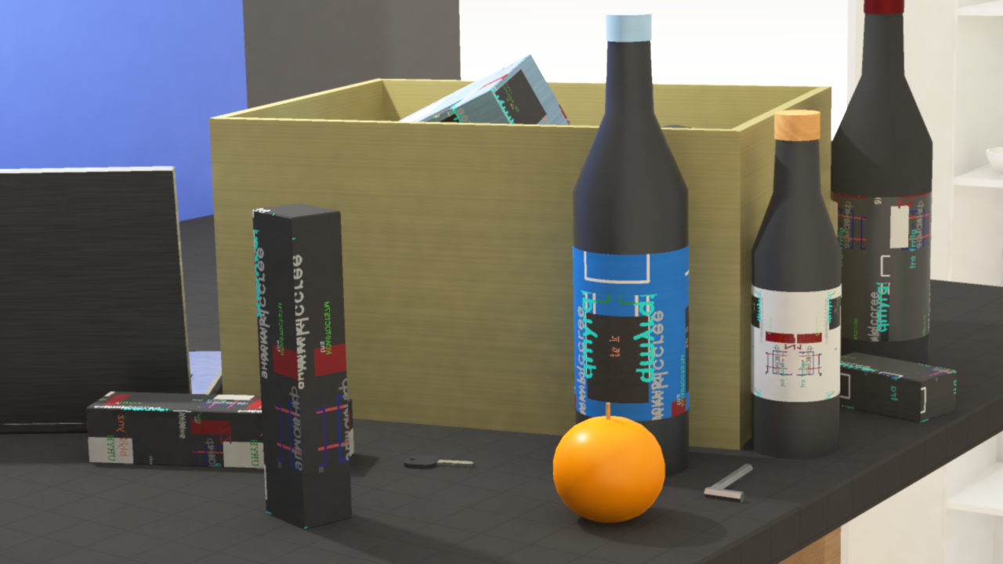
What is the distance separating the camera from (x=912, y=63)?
9.568 feet

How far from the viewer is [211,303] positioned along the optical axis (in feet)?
6.21

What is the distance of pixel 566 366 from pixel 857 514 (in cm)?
23.0

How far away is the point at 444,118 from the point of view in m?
1.47

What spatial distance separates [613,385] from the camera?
51.02 inches

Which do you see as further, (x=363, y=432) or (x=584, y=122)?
(x=584, y=122)

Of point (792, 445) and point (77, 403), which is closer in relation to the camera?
point (792, 445)

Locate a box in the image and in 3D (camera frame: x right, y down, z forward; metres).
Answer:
(896, 388), at (0.284, 0.076, 1.437)

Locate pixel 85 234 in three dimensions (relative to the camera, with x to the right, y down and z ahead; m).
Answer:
(-0.292, -0.033, 1.400)

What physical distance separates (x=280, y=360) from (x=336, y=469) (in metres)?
0.08

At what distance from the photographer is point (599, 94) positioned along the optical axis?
5.458 feet

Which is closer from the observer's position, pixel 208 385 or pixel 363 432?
pixel 363 432

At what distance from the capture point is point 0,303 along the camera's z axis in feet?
4.65

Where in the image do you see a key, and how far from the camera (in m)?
[432,462], 1.345 m

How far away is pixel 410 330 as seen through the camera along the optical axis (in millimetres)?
1442

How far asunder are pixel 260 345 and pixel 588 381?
221mm

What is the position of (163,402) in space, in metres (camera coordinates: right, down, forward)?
(-0.233, 0.083, 1.373)

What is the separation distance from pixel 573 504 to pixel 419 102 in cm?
60.4

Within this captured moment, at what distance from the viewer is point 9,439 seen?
4.708 feet
